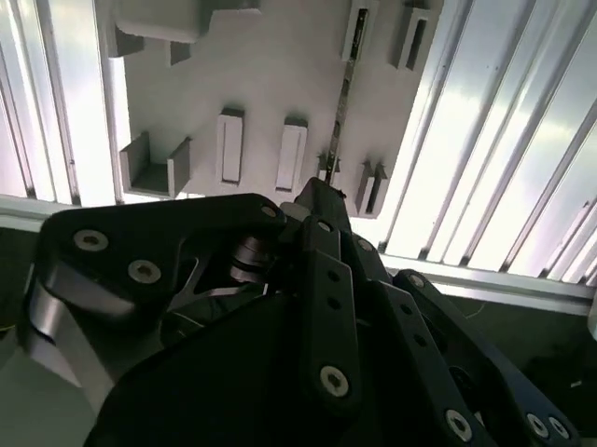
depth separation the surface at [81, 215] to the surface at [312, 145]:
0.205 m
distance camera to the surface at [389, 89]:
0.261 m
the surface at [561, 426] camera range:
0.084 m
